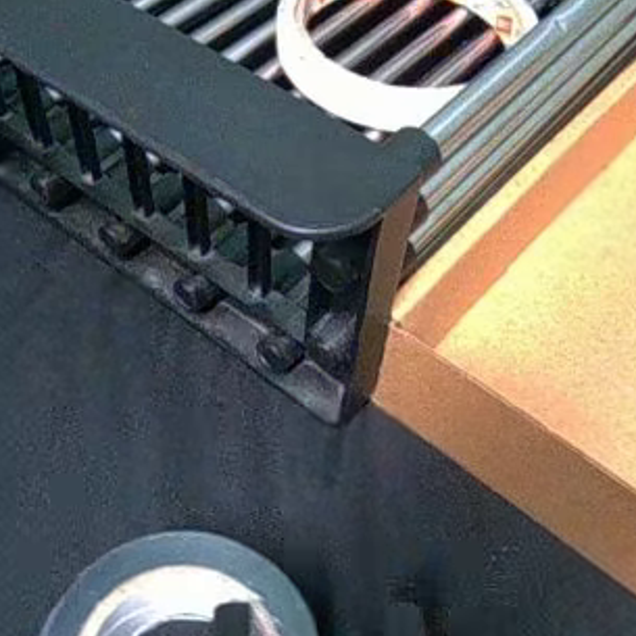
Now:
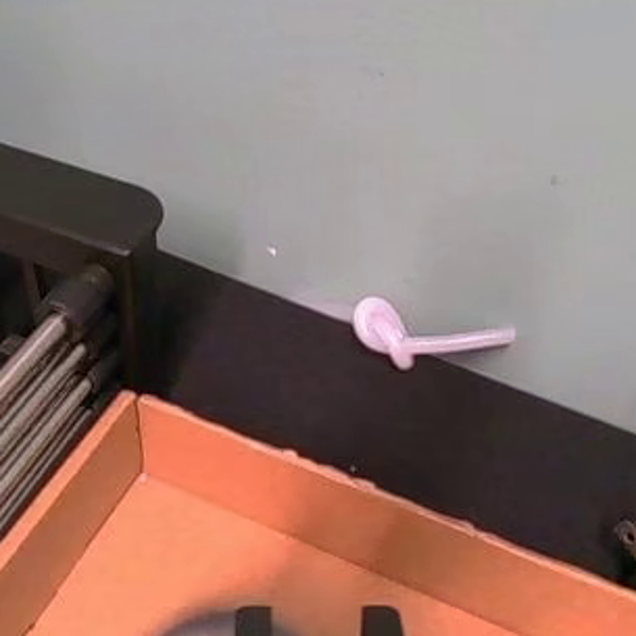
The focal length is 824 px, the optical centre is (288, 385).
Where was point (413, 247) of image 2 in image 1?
out of view
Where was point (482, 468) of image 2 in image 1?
out of view
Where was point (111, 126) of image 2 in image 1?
out of view
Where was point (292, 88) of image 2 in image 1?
out of view
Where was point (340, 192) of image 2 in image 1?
out of view
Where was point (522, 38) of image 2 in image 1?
out of view
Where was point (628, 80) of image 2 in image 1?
out of view
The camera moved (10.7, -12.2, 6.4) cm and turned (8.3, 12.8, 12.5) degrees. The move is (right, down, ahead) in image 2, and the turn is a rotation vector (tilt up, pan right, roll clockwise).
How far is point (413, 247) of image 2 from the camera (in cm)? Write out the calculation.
Same point in image 1: out of view, so can't triangulate
Estimated depth ≈ 32.0 cm
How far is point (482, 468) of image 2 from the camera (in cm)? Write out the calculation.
Same point in image 1: out of view, so can't triangulate
Estimated depth ≈ 30.1 cm
